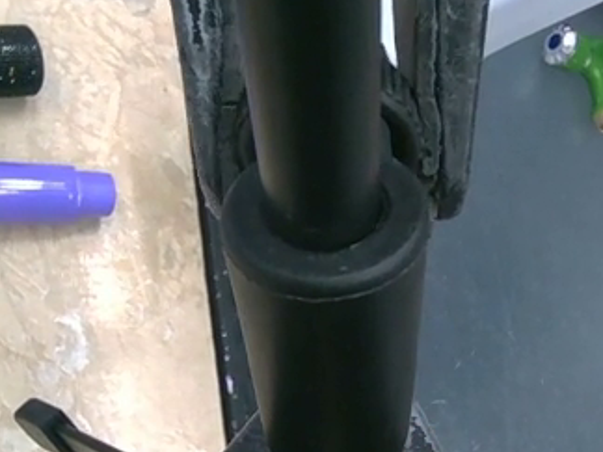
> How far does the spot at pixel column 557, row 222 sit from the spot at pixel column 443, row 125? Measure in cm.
The distance is about 58.7 cm.
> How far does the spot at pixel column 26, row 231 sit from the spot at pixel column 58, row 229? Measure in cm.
The distance is about 1.7 cm.
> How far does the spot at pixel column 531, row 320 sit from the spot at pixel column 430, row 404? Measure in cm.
The distance is about 12.4 cm.
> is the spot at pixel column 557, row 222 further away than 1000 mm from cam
nope
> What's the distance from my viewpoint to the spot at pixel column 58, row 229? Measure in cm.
I'd estimate 46.0 cm.
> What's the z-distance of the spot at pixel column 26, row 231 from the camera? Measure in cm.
That's 45.1 cm.
